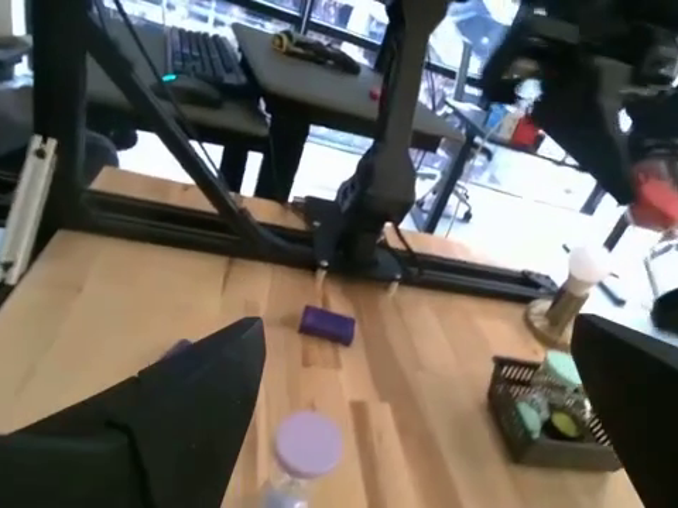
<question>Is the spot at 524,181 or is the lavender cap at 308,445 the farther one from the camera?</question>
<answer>Looking at the spot at 524,181 and the lavender cap at 308,445, the one further back is the spot at 524,181.</answer>
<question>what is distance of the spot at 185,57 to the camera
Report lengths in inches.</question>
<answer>The estimated depth of the spot at 185,57 from the camera is 39.5 inches.</answer>
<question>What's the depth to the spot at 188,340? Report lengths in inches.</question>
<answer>Looking through the camera, the spot at 188,340 is about 17.1 inches away.</answer>
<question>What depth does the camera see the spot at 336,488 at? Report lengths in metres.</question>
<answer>The z-distance from the camera to the spot at 336,488 is 0.373 metres.</answer>
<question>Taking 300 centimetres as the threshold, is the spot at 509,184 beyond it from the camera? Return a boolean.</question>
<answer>true</answer>
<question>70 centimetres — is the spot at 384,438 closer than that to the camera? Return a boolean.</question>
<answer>true</answer>
